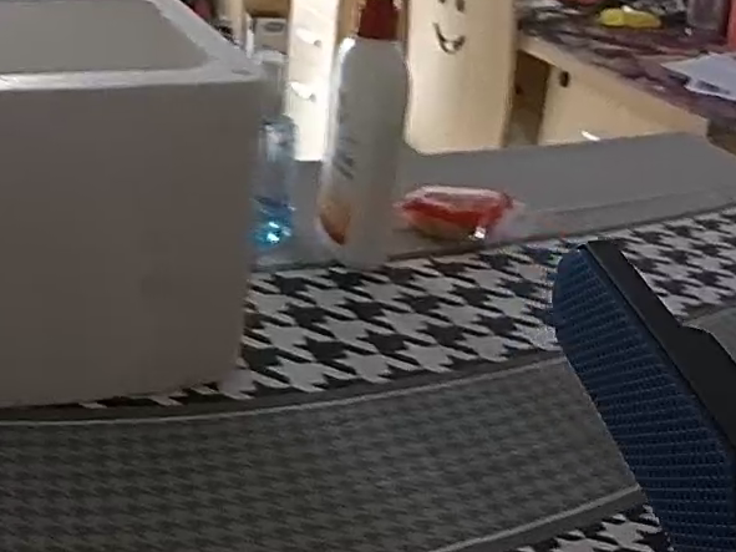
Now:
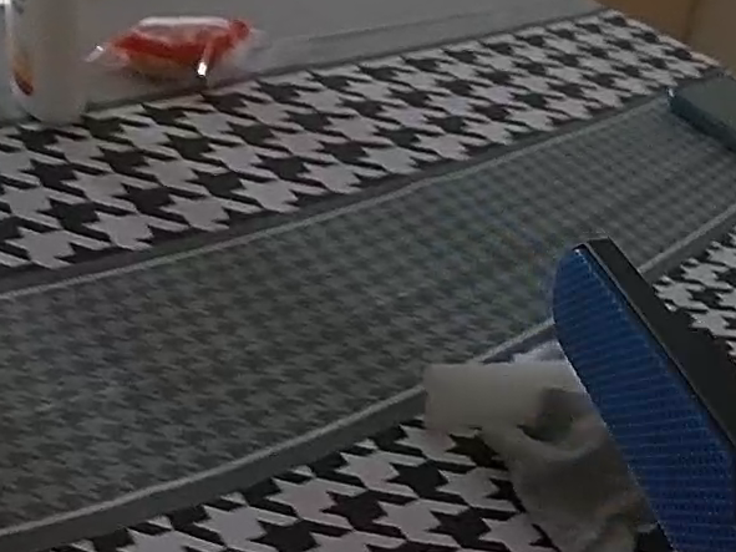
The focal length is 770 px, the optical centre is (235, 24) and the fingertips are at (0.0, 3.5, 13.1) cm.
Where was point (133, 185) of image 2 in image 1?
[431, 322]
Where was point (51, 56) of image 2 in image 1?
[369, 214]
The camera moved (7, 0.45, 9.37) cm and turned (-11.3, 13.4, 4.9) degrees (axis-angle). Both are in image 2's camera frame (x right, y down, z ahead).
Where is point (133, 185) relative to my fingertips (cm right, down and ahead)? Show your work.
Same point in image 1: (431, 322)
Lens distortion: too large to triangulate
Depth by eye ≈ 35.7 cm
Right of the camera ≈ -4.8 cm
Down from the camera ≈ 7.6 cm
Offset = (right, down, depth) - fingertips = (-4.8, 7.6, 35.7) - (0.0, 3.5, 13.1) = (-4.8, 4.1, 22.6) cm
If I closed now, would that point be between the fingertips? no
